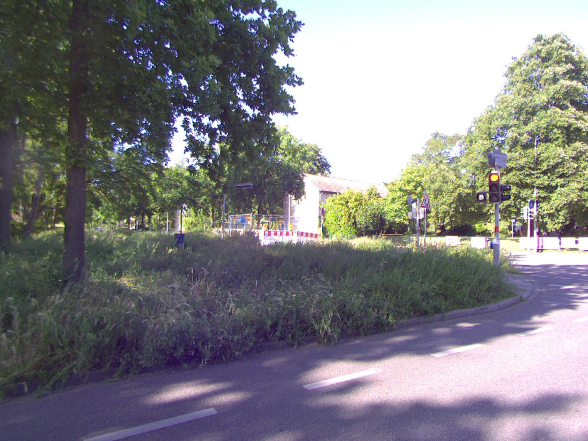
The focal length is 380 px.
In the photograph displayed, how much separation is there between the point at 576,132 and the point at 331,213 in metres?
25.6

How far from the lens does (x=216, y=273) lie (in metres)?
6.48

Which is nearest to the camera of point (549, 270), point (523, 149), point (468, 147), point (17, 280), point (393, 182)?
point (17, 280)

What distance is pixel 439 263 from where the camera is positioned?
26.3 feet

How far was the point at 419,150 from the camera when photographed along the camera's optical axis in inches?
2188

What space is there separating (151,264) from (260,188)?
83.4 ft

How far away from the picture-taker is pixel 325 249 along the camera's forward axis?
957 centimetres

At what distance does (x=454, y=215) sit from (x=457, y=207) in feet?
19.7

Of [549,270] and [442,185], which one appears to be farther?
[442,185]

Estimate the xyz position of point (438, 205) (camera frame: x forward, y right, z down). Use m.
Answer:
(33.59, 12.48, -1.23)

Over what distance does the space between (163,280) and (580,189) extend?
29516 millimetres

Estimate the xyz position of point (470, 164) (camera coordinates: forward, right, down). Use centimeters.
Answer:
(3288, 1491, -455)

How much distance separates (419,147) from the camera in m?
55.8

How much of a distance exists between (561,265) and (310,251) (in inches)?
518

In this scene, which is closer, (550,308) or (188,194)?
(550,308)

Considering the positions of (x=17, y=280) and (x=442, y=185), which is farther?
(x=442, y=185)

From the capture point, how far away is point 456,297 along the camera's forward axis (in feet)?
24.5

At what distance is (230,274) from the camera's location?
7560mm

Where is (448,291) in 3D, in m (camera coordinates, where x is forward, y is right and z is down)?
(7.51, 2.98, 1.32)

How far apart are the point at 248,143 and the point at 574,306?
7212 mm

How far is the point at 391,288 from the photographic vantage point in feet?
21.7

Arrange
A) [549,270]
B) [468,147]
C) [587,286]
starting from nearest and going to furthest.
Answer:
[587,286] → [549,270] → [468,147]

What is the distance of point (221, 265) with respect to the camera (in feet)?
23.4
